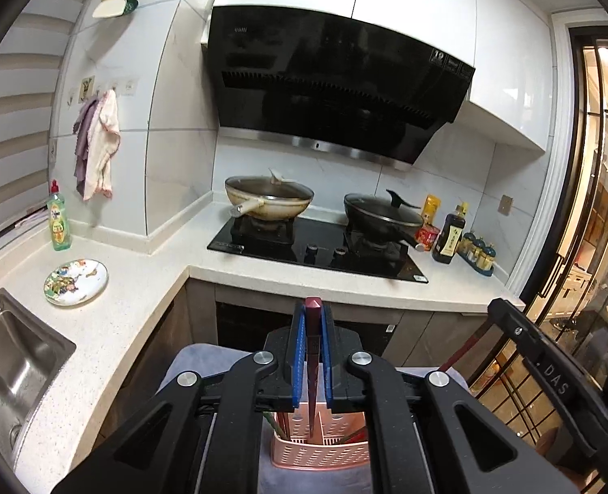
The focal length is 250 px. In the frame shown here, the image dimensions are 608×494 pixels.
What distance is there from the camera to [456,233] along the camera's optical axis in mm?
939

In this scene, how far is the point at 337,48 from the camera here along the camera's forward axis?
1.922 feet

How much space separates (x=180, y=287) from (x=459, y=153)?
1.386m

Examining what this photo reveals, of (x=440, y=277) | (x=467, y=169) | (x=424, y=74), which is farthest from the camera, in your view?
(x=467, y=169)

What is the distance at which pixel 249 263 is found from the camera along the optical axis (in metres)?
0.728

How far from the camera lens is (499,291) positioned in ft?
2.760

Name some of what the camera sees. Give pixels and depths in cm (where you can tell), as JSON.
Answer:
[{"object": "pink utensil basket", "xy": [321, 447], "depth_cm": 22.6}, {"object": "grey cloth", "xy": [198, 364], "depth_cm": 44.8}, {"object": "dark red chopstick", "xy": [312, 370]}]

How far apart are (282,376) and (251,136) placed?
109.4cm

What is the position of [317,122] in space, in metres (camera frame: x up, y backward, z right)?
(0.507, -0.929, 0.052)

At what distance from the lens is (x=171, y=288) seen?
550 millimetres

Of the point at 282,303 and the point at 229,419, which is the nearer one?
the point at 229,419

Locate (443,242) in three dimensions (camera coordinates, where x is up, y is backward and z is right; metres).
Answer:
(0.018, -0.981, 0.613)

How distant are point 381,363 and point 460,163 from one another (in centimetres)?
138.3

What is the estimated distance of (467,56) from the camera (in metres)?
0.529

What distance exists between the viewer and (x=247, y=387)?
67 mm

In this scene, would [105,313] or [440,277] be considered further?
[440,277]

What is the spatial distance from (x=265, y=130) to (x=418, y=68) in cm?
66.4

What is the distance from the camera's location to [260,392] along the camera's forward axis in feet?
0.231
